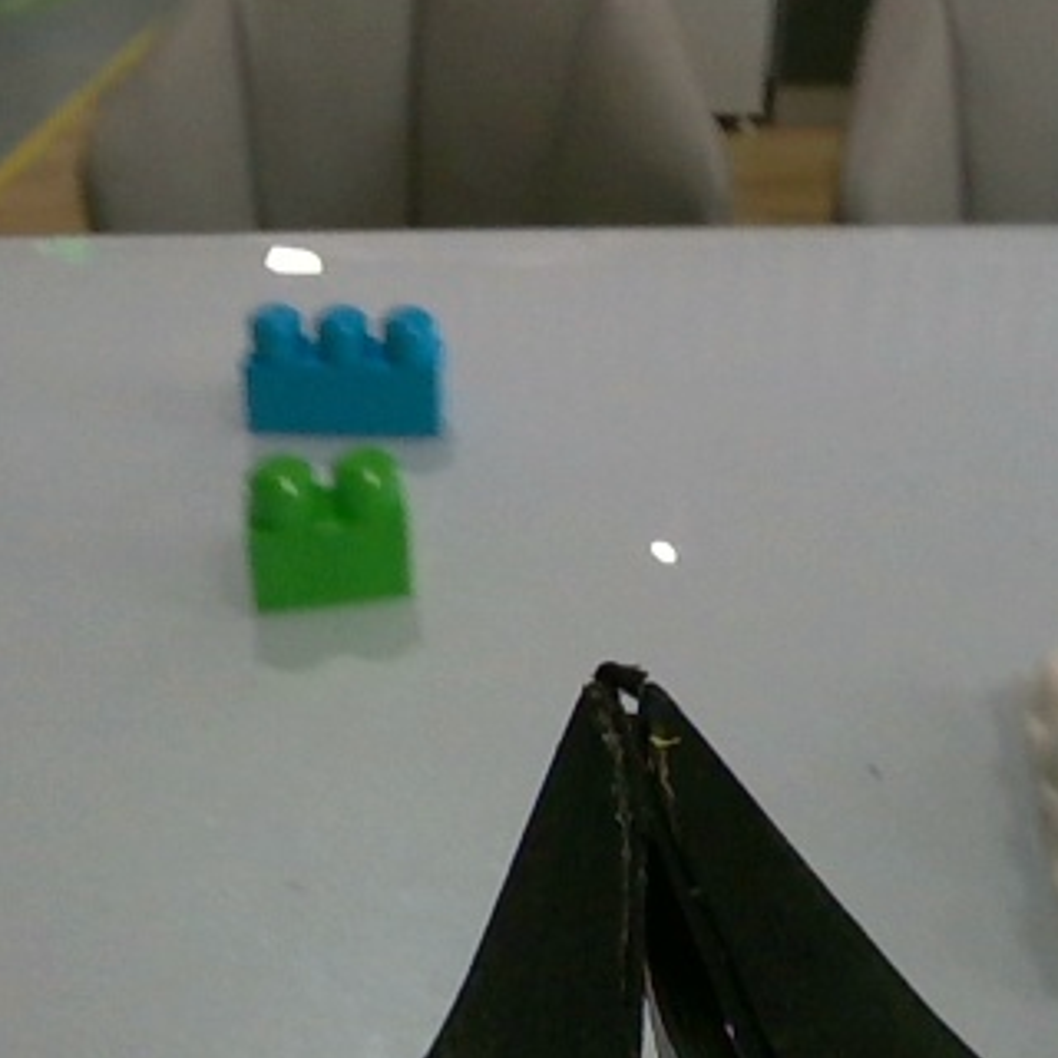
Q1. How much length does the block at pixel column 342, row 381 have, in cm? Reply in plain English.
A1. The physical length of the block at pixel column 342, row 381 comes to roughly 9.1 cm.

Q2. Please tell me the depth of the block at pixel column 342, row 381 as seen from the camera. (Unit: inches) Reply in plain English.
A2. The depth of the block at pixel column 342, row 381 is 24.3 in.

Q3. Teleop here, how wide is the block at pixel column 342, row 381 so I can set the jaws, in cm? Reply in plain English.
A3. The block at pixel column 342, row 381 measures 6.0 cm across.

